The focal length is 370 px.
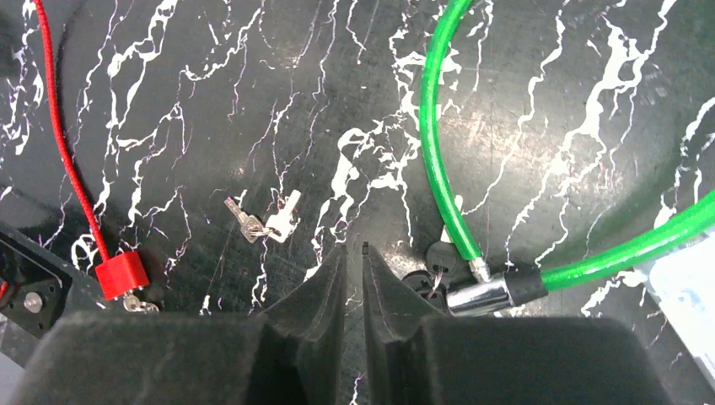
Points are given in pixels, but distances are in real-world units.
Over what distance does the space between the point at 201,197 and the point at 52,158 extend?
0.18 metres

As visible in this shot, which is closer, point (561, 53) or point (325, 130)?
point (561, 53)

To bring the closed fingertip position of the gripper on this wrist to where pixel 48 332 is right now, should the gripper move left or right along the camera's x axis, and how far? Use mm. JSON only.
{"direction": "left", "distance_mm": 26}

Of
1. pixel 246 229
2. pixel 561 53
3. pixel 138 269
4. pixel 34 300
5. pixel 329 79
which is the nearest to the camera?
pixel 561 53

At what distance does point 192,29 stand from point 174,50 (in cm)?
2.4

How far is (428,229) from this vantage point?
0.846 ft

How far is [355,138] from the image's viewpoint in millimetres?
269

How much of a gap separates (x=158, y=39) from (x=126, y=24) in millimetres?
40

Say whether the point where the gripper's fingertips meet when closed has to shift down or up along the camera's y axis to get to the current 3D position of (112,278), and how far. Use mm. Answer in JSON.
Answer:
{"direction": "down", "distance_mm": 45}

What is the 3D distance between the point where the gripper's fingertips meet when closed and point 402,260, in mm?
121

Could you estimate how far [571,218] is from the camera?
23.2cm

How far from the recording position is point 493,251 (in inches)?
9.67

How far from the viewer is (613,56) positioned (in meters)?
0.22

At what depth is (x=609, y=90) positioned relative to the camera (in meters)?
0.22

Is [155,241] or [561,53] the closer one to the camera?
[561,53]

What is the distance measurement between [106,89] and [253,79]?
0.15 meters

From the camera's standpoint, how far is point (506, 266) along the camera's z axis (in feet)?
0.80

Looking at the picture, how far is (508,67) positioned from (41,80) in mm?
428

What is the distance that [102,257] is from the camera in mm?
332

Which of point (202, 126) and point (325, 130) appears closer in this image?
point (325, 130)

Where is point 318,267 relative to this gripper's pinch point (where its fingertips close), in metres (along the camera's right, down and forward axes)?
(-0.011, 0.000, -0.033)

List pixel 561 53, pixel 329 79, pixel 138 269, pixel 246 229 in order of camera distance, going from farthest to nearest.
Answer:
pixel 138 269, pixel 246 229, pixel 329 79, pixel 561 53

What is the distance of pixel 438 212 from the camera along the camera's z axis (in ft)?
0.84

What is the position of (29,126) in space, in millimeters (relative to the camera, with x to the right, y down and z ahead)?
(-331, -81, 365)

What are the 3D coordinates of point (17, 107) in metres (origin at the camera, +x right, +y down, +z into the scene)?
(-0.347, -0.100, 0.368)

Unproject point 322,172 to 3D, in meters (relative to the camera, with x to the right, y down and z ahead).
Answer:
(-0.027, -0.026, 0.278)

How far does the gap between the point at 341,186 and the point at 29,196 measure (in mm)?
338
